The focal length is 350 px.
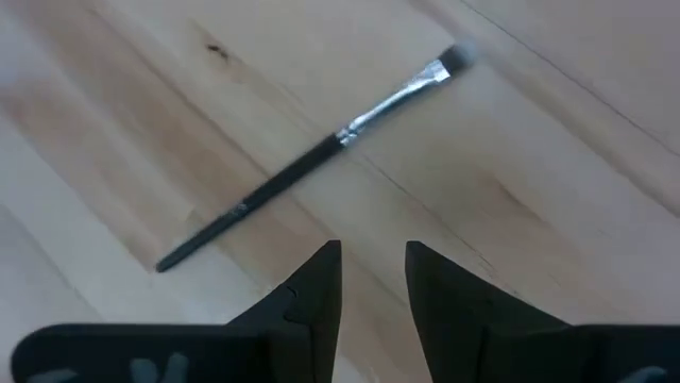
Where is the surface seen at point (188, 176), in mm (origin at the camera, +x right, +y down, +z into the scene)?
(-65, -7, 147)

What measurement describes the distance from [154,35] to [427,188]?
0.128 meters

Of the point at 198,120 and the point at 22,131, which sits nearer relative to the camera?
the point at 198,120

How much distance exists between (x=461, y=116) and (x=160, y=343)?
4.03 inches

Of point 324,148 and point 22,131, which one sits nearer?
point 324,148

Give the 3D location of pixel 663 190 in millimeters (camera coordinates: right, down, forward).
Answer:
(91, -1, 96)

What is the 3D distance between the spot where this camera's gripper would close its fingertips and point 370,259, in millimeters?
18

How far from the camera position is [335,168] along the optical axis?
0.126 meters

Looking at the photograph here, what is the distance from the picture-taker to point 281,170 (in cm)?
13.3

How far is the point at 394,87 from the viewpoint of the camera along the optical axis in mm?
116

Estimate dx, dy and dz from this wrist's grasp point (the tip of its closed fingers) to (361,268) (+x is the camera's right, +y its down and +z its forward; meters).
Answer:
(-0.003, 0.009, 0.018)

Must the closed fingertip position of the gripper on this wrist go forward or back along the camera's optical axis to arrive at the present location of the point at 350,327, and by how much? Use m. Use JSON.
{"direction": "forward", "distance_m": 0.023}

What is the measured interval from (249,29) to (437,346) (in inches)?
4.85

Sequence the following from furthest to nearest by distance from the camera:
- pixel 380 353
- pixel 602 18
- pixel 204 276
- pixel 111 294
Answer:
pixel 111 294
pixel 204 276
pixel 380 353
pixel 602 18

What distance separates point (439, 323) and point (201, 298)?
115 mm

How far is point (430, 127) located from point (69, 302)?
0.670 feet

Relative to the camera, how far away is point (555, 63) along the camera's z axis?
10.0 centimetres

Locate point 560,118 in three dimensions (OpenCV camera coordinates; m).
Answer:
(0.065, -0.022, 0.102)

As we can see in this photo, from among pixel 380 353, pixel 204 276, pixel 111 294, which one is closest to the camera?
pixel 380 353

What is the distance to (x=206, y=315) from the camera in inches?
6.06

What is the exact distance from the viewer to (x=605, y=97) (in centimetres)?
9.8

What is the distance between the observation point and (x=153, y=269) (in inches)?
6.31

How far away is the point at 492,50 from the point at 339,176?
2.50 inches

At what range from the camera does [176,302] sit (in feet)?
0.520

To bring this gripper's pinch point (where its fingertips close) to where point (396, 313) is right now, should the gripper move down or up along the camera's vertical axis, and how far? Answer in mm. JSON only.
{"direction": "down", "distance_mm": 25}

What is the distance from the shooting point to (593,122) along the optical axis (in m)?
0.099

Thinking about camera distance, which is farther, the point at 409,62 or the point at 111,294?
the point at 111,294
